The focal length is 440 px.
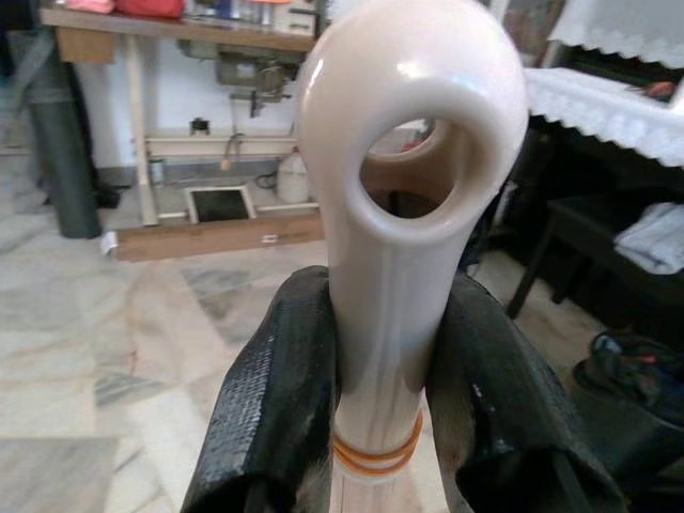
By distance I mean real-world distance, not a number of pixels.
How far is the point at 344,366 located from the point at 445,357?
0.064 feet

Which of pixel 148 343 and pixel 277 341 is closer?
pixel 277 341

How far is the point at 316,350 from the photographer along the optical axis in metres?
0.067

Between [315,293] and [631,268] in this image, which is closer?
[315,293]

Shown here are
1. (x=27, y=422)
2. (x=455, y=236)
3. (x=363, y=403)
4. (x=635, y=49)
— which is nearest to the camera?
(x=455, y=236)

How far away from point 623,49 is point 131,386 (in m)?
1.646

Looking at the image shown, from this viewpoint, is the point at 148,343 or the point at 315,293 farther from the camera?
the point at 148,343

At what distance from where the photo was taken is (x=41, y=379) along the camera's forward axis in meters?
1.000

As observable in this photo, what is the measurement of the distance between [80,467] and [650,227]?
4.418ft

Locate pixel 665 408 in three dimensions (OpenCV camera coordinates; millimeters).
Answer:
(660, 320, 901)

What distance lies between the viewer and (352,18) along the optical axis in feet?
0.208

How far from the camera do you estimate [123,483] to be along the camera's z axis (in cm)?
85.5

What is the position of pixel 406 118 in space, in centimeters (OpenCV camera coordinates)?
(0.8, -1.9, 6.0)

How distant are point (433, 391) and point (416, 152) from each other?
4.4cm

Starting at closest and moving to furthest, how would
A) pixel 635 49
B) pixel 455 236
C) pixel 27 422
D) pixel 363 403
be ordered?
pixel 455 236
pixel 363 403
pixel 27 422
pixel 635 49

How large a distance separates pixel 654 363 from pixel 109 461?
47.58 inches

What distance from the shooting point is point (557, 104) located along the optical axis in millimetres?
1257

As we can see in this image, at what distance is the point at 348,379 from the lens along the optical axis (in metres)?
0.085

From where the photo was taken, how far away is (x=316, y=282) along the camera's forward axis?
0.082 m

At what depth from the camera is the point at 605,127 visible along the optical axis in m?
1.127

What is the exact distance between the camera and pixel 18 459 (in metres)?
0.863

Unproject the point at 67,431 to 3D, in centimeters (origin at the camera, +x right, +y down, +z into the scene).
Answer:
(-58.8, 37.4, 91.6)
